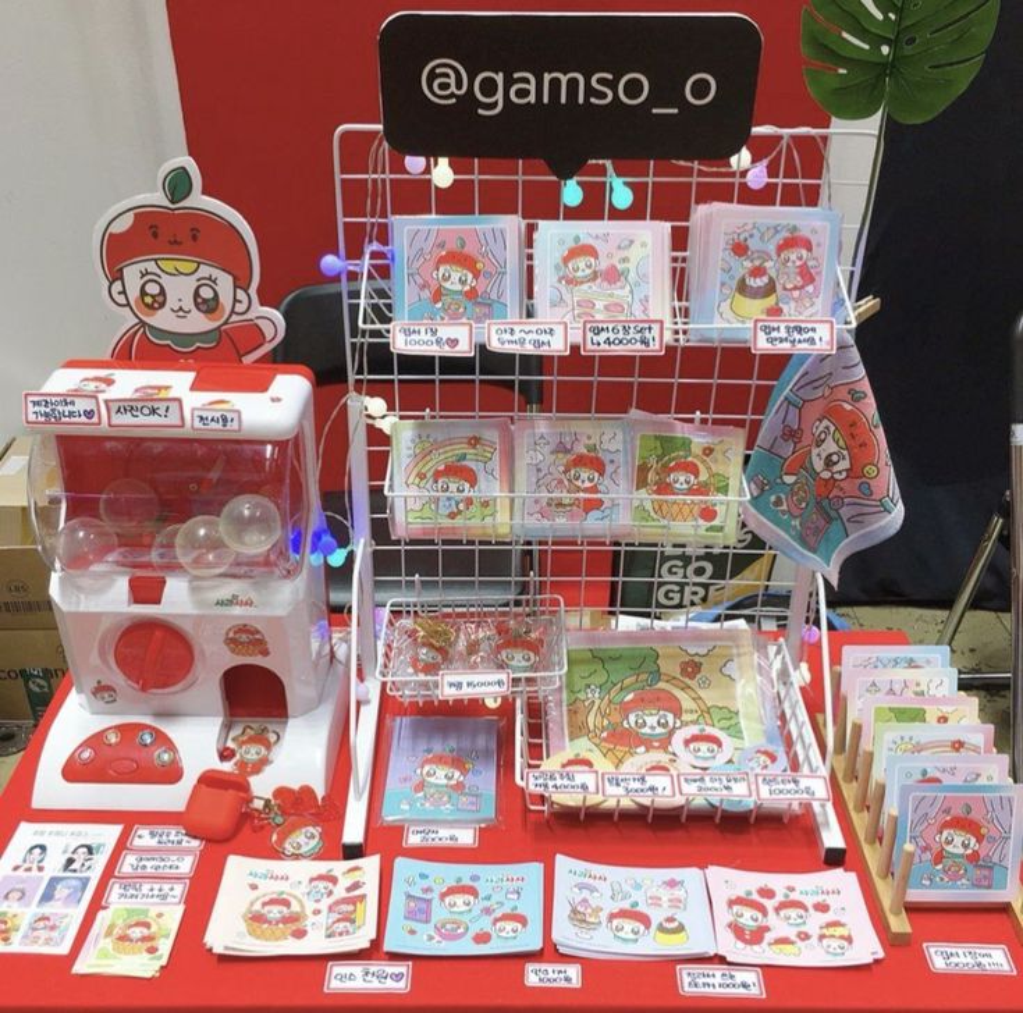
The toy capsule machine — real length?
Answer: 0.35 meters.
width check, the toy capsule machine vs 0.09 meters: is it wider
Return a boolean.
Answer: True
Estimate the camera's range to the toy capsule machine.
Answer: 1.28 meters.
